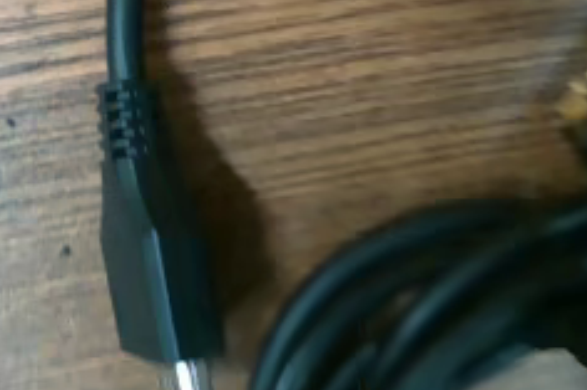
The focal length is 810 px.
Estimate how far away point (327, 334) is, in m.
0.132
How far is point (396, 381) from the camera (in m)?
0.131
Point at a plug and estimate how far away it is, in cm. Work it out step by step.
Location: (152, 244)
Endpoints: (106, 261), (206, 241)
Size in pixels = √((206 - 106)² + (261 - 241)²) = 102 px
Physical size ≈ 1.6 cm
Distance = focal length × physical size / size in pixels = 810 × 1.6 / 102 = 12.7 cm
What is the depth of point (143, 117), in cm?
12.3
